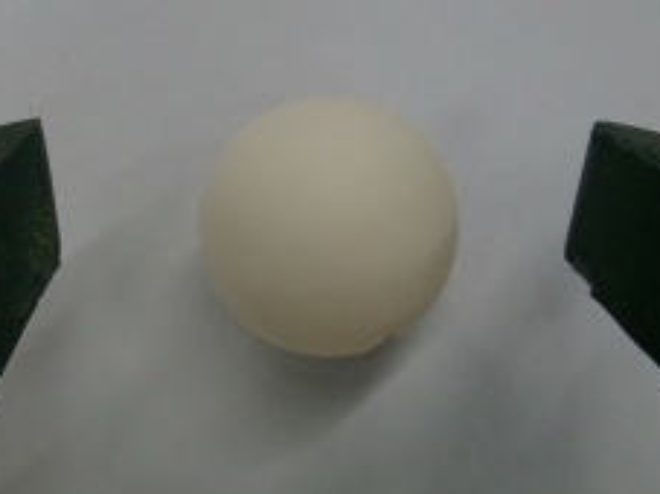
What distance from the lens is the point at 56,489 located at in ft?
0.315

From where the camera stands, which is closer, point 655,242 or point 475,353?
point 655,242

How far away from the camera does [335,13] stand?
135 millimetres

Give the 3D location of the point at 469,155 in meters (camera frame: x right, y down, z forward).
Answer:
(0.027, -0.018, 0.128)

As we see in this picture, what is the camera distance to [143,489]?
0.322 ft

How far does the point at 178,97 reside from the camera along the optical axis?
0.122 metres

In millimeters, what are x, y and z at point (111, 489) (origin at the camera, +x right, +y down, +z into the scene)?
(-34, 38, 97)

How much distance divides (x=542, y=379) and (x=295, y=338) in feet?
0.162

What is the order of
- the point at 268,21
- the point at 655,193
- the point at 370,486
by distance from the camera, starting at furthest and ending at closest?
the point at 268,21, the point at 370,486, the point at 655,193

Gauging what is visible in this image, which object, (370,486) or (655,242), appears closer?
(655,242)

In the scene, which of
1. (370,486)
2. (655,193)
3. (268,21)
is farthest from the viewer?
(268,21)

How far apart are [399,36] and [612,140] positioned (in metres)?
0.061

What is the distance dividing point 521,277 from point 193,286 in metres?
0.060

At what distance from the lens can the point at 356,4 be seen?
0.136 metres

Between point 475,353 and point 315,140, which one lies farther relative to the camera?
point 475,353

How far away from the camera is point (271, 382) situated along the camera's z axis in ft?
0.351

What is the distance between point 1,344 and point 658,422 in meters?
0.106

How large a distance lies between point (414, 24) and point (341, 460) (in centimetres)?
9.0

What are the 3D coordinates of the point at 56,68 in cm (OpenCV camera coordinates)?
(-5.5, -3.6, 12.1)

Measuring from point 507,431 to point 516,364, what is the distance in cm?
1.2

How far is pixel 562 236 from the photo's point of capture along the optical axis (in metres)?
0.125

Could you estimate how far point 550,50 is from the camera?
14.0cm

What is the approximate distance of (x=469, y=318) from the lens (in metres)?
0.116
